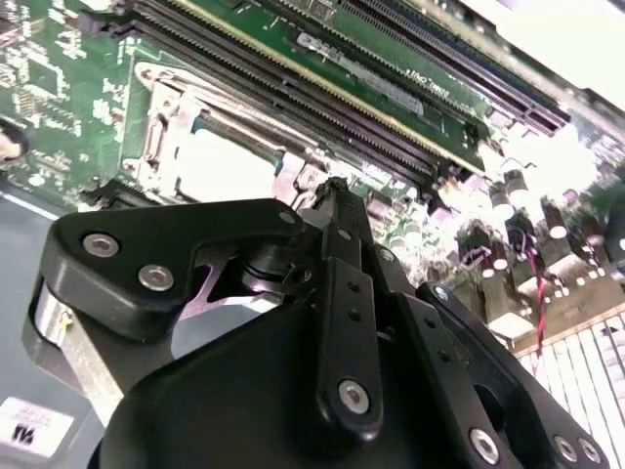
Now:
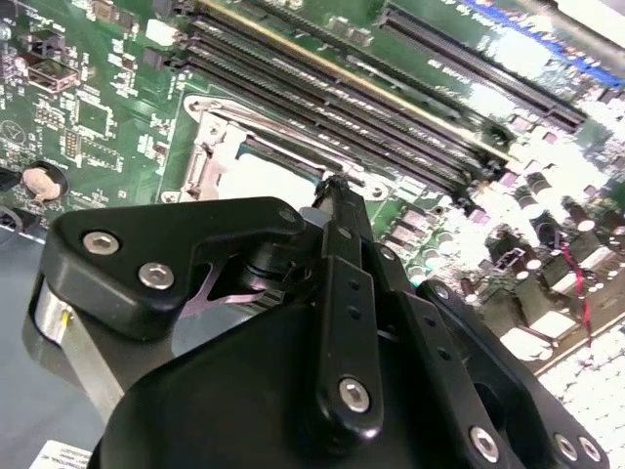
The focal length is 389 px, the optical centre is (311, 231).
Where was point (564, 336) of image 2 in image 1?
[522, 338]
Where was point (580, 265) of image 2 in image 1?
[548, 269]
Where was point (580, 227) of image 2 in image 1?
[552, 232]
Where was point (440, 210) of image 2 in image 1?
[409, 200]
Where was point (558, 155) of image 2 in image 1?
[538, 155]
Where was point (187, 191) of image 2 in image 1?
[147, 160]
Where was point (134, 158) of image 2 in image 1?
[91, 123]
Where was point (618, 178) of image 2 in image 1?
[603, 185]
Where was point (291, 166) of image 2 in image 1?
[250, 145]
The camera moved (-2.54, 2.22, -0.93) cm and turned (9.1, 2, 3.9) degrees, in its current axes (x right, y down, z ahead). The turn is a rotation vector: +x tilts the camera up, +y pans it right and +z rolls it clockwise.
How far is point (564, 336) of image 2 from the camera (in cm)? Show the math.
In image 1: (522, 338)
Lens distortion: small
Without the rotation = (522, 338) rotated by (-9.1, -2, -3.9) degrees = (525, 390)
Disparity in y = 390 − 336 = 54 px
Pixels from centre = 390 − 231 = 159 px
Depth = (focal length × move down − pixels from centre × move ahead) ÷ disparity = (389 × 2.22 − 159 × (-0.93)) ÷ 54 = (863.58 − (-147.87)) ÷ 54 = 1011.45 ÷ 54 = 18.7 cm
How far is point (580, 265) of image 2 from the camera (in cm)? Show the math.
In image 1: (548, 269)
Lens distortion: small
Without the rotation = (548, 269) rotated by (-9.1, -2, -3.9) degrees = (540, 315)
Disparity in y = 315 − 265 = 50 px
Pixels from centre = 315 − 231 = 84 px
Depth = (focal length × move down − pixels from centre × move ahead) ÷ disparity = (389 × 2.22 − 84 × (-0.93)) ÷ 50 = (863.58 − (-78.12)) ÷ 50 = 941.7 ÷ 50 = 18.8 cm
